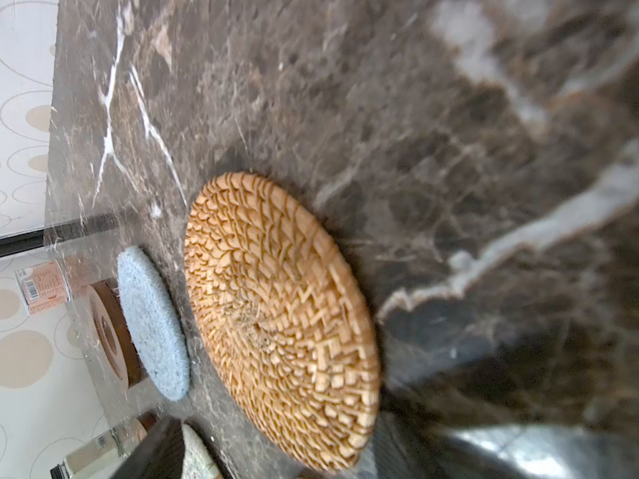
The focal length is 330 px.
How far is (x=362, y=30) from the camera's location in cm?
7.4

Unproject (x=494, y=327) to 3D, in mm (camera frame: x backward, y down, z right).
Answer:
(-72, 17, 35)

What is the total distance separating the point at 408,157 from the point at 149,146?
140mm

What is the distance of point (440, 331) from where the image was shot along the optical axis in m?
0.080

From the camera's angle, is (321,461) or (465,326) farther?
(321,461)

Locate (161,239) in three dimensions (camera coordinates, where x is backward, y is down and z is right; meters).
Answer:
(-0.179, 0.000, -0.090)

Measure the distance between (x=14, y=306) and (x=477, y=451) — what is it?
0.858 metres

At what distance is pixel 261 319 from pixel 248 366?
28 mm

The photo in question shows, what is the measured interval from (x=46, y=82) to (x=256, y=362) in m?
0.367

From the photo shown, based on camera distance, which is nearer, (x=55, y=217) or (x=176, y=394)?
(x=176, y=394)

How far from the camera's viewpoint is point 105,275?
0.990ft

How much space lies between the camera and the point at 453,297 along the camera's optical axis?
0.249ft

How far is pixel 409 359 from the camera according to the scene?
88 mm

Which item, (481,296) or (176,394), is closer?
(481,296)

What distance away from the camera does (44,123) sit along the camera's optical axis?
1.174 ft

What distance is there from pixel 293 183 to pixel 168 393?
0.199m

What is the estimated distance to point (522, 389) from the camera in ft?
0.235

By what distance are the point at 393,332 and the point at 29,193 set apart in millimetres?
646

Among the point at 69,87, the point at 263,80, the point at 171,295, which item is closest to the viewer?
the point at 263,80

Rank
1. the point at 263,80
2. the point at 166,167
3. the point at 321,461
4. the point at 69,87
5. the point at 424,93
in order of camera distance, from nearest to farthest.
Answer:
the point at 424,93 < the point at 263,80 < the point at 321,461 < the point at 166,167 < the point at 69,87

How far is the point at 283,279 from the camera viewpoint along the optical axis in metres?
0.105

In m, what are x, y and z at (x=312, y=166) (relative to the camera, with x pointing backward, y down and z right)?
(-0.092, -0.019, -0.002)

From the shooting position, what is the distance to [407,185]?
0.250ft
